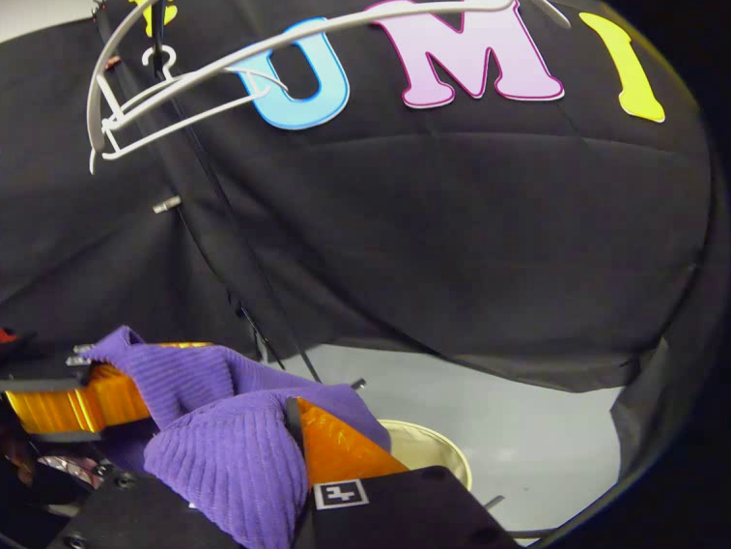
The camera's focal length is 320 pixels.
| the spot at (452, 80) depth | 460 millimeters |
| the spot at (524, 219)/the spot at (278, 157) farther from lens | The spot at (278, 157) |
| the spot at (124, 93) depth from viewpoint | 610 millimeters |
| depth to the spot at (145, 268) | 871 millimeters |
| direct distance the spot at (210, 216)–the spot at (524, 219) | 939 millimeters |
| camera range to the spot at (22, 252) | 508 millimeters |
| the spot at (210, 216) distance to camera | 931 millimeters |
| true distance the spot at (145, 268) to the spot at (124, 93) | 722 millimeters |
